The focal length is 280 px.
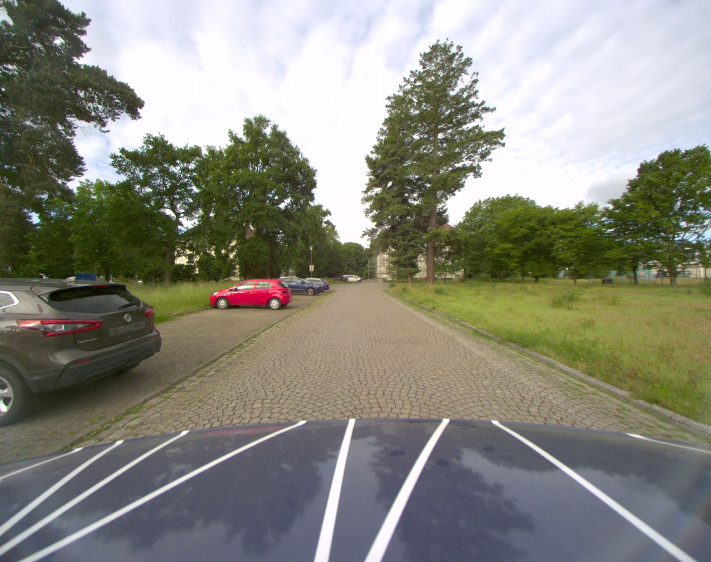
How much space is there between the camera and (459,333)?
327 inches

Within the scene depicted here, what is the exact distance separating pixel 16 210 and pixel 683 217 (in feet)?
159

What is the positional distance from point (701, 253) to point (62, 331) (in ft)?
117

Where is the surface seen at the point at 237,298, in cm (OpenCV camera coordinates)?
(-562, 84, 1319)

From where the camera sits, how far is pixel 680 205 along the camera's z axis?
22.0 metres

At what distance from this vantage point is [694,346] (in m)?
6.18

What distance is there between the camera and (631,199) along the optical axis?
24.5 meters

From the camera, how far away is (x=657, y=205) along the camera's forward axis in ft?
72.2

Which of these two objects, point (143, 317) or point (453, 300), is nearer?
point (143, 317)

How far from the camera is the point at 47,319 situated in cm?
310

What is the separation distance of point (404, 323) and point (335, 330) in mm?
2561

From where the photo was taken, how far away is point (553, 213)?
1483 inches

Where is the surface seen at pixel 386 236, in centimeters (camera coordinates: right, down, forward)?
(398, -571, 3607)

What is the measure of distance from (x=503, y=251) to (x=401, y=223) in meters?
14.9

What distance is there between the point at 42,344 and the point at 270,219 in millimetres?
47832

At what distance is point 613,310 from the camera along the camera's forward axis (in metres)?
11.9

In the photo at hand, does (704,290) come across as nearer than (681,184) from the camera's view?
Yes

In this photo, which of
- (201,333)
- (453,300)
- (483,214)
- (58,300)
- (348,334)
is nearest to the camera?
(58,300)

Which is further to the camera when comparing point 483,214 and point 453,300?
point 483,214

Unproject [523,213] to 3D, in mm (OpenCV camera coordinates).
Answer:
(23241, -9341, 38665)

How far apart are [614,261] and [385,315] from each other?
27384 mm

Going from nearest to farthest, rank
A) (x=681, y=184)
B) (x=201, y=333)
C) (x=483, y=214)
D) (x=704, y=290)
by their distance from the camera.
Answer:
(x=201, y=333) < (x=704, y=290) < (x=681, y=184) < (x=483, y=214)

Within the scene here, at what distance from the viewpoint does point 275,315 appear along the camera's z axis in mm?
12382
